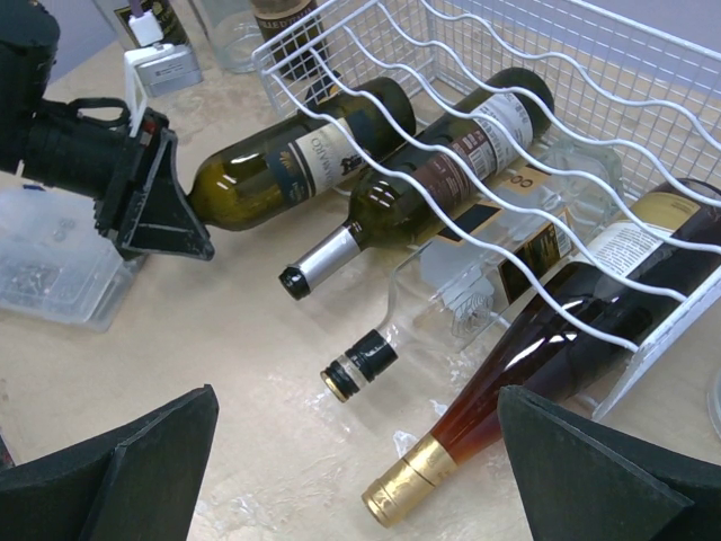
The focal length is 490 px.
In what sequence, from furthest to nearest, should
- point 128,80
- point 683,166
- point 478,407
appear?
1. point 683,166
2. point 128,80
3. point 478,407

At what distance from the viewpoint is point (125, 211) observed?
1.250 ft

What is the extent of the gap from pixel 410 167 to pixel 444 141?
5.7 centimetres

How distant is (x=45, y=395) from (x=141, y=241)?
18.9cm

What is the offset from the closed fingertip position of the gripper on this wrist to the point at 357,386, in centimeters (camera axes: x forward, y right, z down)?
(20.5, -0.1, 4.5)

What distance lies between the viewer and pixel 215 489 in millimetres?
381

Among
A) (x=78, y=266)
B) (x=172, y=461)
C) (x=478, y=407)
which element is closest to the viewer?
(x=172, y=461)

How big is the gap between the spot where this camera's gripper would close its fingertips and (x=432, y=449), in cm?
19.8

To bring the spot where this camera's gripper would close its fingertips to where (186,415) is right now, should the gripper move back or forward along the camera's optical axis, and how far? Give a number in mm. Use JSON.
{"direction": "back", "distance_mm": 26}

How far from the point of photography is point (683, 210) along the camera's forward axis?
0.329 metres

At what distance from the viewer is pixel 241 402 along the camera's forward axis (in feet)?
1.358

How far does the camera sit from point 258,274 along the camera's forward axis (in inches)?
18.90

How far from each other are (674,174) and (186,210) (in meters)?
0.423

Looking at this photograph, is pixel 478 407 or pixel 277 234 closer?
pixel 478 407

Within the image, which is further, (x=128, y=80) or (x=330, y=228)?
(x=330, y=228)

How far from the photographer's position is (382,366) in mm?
357

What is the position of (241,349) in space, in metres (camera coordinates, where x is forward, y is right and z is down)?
(0.441, -0.107, 0.072)

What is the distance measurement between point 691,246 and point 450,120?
0.216 metres

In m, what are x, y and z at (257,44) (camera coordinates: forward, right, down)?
(0.632, -0.133, -0.291)

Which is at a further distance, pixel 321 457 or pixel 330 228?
pixel 330 228

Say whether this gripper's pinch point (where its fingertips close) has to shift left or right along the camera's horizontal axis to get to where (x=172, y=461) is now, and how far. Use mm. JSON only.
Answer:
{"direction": "left", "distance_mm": 41}

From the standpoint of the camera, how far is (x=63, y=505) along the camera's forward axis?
0.070 metres

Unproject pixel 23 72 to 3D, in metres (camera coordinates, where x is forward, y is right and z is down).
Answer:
(0.297, -0.206, -0.120)

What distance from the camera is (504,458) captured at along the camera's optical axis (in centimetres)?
35.2

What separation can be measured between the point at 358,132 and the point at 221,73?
322 mm

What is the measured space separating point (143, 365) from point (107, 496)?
406 millimetres

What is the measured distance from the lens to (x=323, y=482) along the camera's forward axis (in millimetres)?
368
